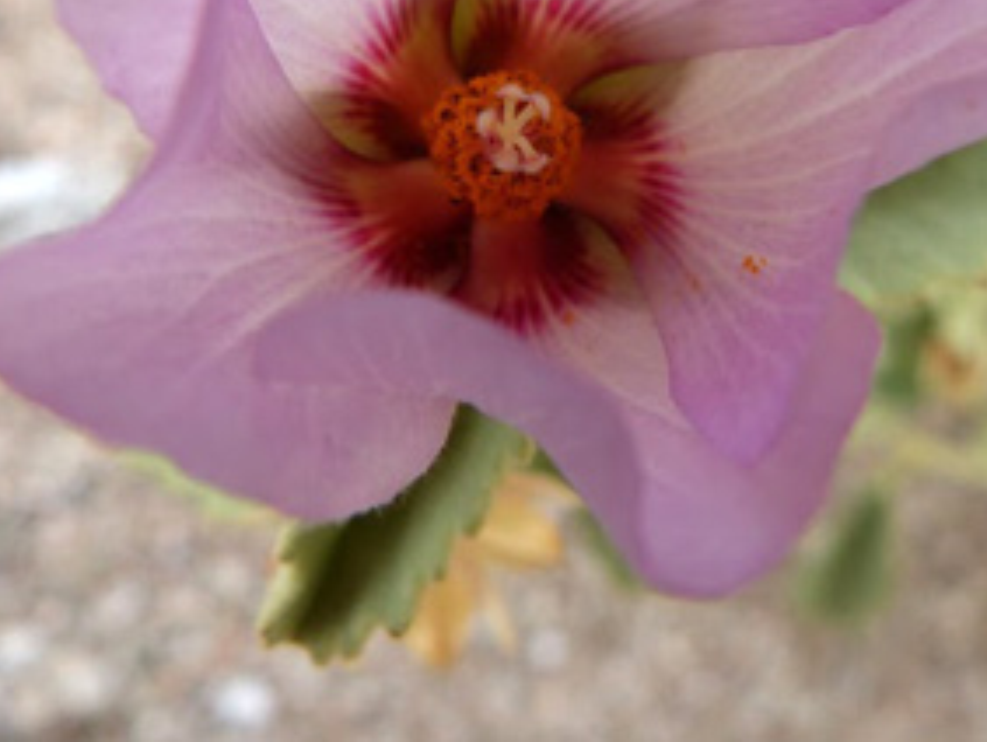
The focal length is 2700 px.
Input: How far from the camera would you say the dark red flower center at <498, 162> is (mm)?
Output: 101 mm
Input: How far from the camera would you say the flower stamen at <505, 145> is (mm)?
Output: 101 mm
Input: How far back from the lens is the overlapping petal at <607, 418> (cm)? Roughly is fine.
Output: 8 cm
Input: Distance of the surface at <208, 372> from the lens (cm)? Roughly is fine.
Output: 9 cm
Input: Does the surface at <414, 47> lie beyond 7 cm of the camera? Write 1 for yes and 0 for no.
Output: 1
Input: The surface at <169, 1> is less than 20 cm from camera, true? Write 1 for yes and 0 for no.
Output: 1
